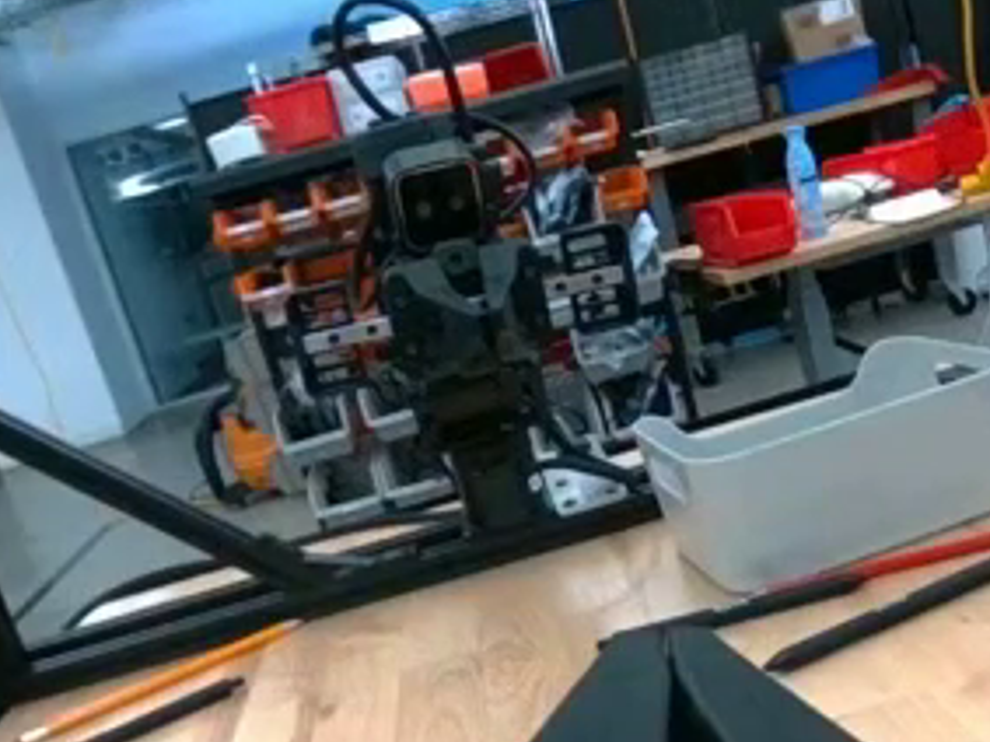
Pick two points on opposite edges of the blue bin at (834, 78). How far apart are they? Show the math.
Actual size ≈ 37.8 cm
Edges: (785, 93), (879, 66)
Size in the image = √((879 - 785)² + (93 - 66)²) = 98 px
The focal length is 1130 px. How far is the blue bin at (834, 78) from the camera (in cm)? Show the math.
Depth = focal length × actual size / size in the image = 1130 × 37.8 / 98 = 435.9 cm
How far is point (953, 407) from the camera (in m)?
0.599
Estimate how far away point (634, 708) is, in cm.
8.5
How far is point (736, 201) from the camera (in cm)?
235.7
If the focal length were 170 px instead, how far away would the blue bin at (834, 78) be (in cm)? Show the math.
Depth = focal length × actual size / size in the image = 170 × 37.8 / 98 = 65.6 cm
